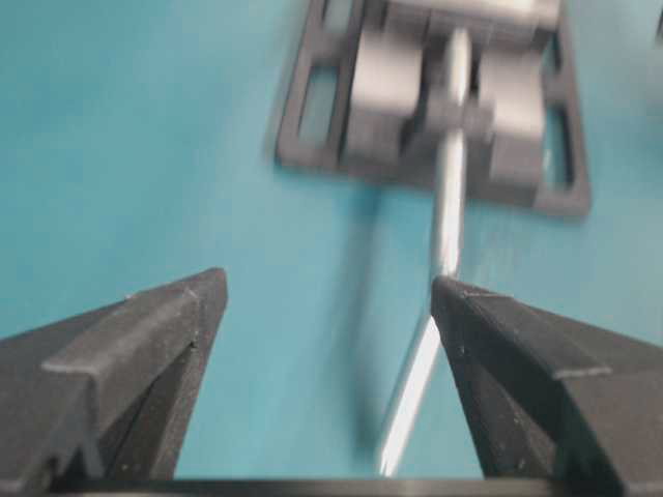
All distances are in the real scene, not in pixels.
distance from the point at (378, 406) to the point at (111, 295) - 12.3 cm
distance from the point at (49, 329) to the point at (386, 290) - 21.1 cm
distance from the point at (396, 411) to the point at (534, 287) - 11.1 cm
